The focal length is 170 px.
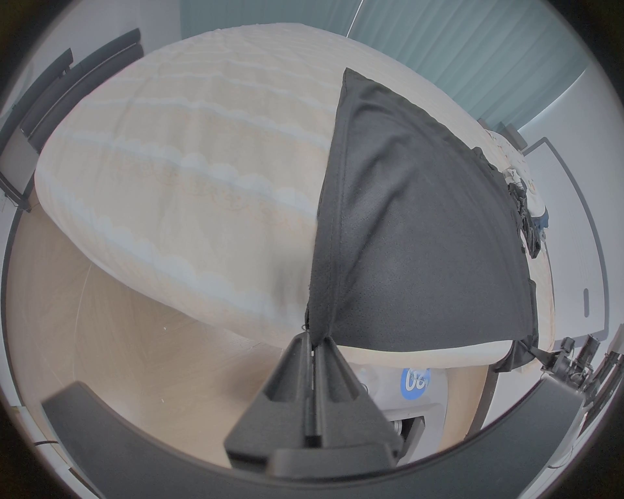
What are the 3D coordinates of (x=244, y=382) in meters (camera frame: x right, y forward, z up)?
(-0.199, 0.406, -0.395)

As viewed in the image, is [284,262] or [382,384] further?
[382,384]

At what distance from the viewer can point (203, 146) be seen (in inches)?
4.51

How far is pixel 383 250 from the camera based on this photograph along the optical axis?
13.4cm

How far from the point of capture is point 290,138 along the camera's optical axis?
14.1 centimetres

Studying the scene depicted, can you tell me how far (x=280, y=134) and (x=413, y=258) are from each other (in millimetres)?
170

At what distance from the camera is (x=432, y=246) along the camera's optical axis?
0.491ft

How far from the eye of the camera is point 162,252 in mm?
91

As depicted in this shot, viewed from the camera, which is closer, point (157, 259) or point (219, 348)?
point (157, 259)

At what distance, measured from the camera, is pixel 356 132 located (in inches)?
6.37

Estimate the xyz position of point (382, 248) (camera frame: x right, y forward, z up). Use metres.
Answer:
(0.058, 0.134, 0.001)

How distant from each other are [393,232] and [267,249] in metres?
0.107

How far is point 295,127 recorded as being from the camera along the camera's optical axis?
0.147 meters

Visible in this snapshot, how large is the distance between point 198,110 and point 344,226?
0.634 feet

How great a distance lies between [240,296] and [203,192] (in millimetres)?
77

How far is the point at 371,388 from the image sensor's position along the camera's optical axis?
0.253 m

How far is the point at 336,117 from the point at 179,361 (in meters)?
0.679

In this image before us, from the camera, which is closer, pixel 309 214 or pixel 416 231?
pixel 309 214

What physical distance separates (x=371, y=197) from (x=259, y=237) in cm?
9.9

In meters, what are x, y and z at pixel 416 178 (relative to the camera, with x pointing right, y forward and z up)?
(0.121, 0.167, 0.083)

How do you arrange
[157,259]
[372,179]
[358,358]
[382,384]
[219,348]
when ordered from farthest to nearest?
[219,348] > [382,384] > [372,179] > [358,358] > [157,259]

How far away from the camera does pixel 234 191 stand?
11.1cm

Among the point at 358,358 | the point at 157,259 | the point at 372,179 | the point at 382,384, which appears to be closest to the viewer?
the point at 157,259
